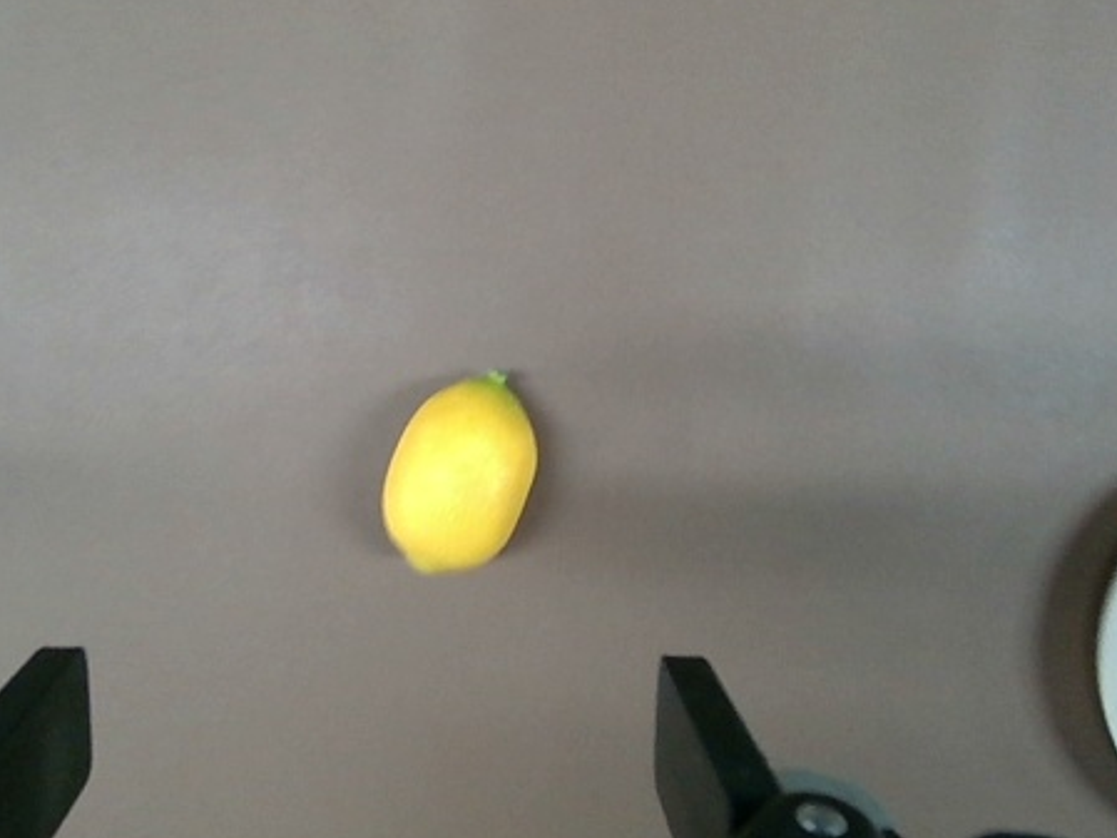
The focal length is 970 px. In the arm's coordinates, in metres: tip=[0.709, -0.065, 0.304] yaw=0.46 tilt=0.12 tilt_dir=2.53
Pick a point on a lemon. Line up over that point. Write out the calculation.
Lemon: at (463, 463)
Going straight down, the gripper lands at: (446, 493)
Error right in the picture ≈ 0.007 m
Error up in the picture ≈ 0.012 m
Picture right, in the arm's axes = (cos(yaw), sin(yaw)) = (cos(0.46), sin(0.46)) = (0.896, 0.444)
Picture up, in the arm's axes = (-sin(yaw), cos(yaw)) = (-0.444, 0.896)
Move = error right × picture right + error up × picture up = 0.007 × (0.896, 0.444) + 0.012 × (-0.444, 0.896) = (0.001, 0.014) m
Goal = tip + move = (0.709, -0.065) + (0.001, 0.014) = (0.710, -0.051) m
Distance to move = √(0.001² + 0.014²) = 0.014 m
Lined up before the move (within 0.02 m)? 0.014 < 0.02, so yes
